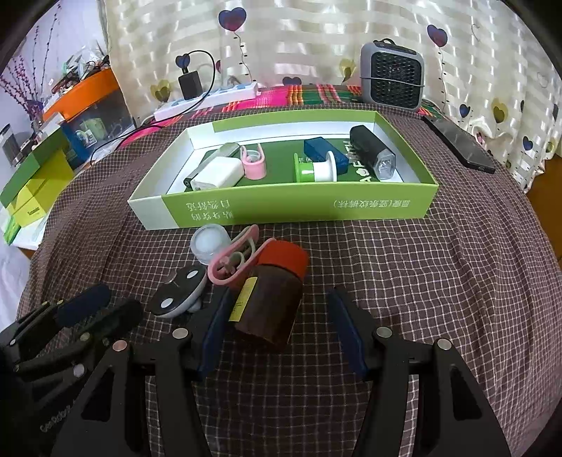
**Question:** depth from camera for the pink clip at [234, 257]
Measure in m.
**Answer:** I'd estimate 0.132 m.

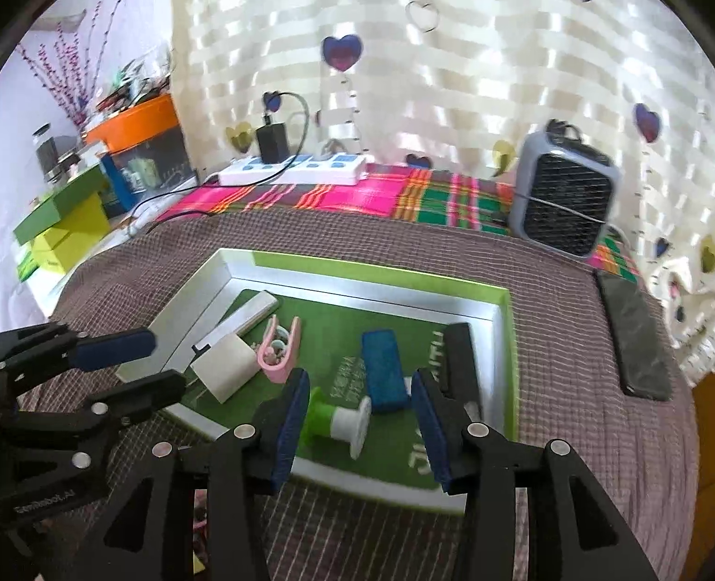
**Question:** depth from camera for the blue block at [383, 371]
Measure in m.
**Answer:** I'd estimate 0.161 m.

